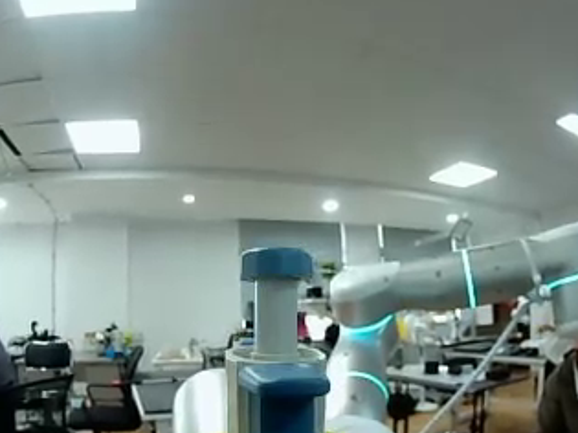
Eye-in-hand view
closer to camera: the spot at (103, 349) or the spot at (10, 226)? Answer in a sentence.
The spot at (103, 349) and the spot at (10, 226) differ in depth, and the closer of them is the spot at (103, 349).
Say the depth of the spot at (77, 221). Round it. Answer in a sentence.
The range from the camera to the spot at (77, 221) is 4.8 metres.
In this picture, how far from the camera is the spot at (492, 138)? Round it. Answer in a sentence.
From where the picture was taken, the spot at (492, 138) is about 3.3 metres away.
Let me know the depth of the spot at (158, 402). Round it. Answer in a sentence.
In camera coordinates, the spot at (158, 402) has a depth of 1.7 metres.
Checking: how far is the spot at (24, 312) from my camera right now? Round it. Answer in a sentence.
The scene depth at the spot at (24, 312) is 4.2 metres.
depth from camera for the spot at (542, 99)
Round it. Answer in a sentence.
The depth of the spot at (542, 99) is 2.5 metres.
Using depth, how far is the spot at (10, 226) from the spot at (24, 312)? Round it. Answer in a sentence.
From the spot at (10, 226) to the spot at (24, 312) it is 1.2 metres.
